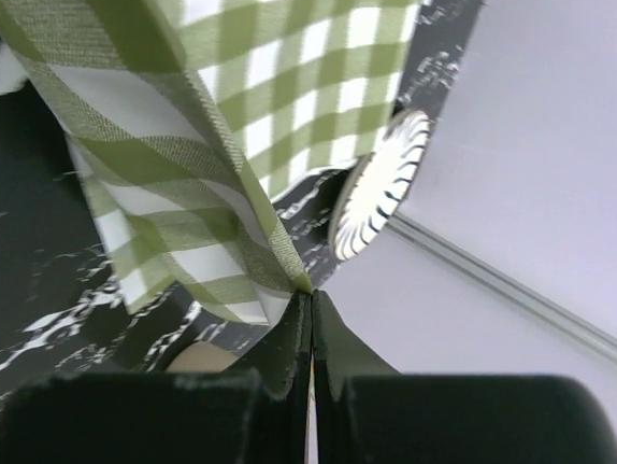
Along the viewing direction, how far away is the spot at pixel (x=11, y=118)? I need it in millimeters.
About 149 mm.
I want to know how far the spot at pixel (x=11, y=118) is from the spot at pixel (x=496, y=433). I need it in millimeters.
About 176 mm.
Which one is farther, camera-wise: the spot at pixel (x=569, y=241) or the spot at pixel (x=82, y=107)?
The spot at pixel (x=569, y=241).
